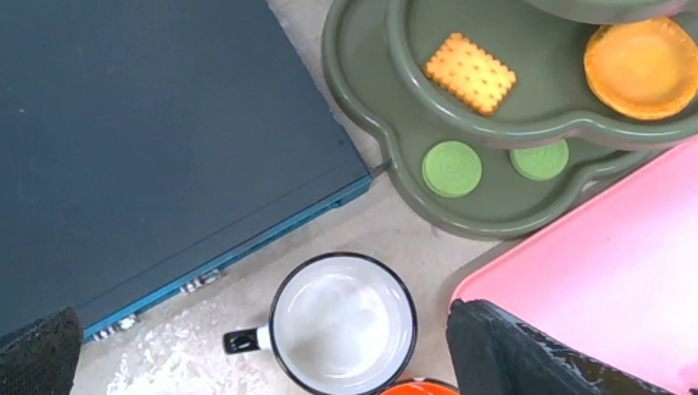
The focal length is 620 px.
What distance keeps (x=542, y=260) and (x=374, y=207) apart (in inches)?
5.30

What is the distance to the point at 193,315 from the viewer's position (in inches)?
17.99

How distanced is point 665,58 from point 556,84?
0.058 meters

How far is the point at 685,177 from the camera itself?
504 mm

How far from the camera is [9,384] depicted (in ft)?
0.341

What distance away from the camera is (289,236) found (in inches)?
18.67

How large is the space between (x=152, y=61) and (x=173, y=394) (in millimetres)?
247

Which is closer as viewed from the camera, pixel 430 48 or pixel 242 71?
pixel 430 48

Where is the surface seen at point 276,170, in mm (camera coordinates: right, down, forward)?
(-53, -19, 441)

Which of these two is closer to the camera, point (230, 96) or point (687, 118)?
point (687, 118)

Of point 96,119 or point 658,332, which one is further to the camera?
point 658,332

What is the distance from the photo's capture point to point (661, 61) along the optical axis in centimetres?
35.3

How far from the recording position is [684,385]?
47.1 cm

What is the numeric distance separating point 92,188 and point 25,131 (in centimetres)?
6.8

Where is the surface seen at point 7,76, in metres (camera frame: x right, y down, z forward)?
(-0.253, -0.090, 0.441)

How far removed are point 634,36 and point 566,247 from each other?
186 mm

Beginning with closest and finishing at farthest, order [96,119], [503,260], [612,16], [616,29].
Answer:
[612,16]
[616,29]
[96,119]
[503,260]

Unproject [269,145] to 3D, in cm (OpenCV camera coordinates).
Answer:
(-5.8, -3.7, 44.4)

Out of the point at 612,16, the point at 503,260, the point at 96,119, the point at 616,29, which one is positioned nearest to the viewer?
the point at 612,16

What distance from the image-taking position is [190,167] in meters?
0.437

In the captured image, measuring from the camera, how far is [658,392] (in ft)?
0.302

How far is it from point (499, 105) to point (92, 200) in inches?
11.07

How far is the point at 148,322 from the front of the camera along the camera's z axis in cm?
45.3
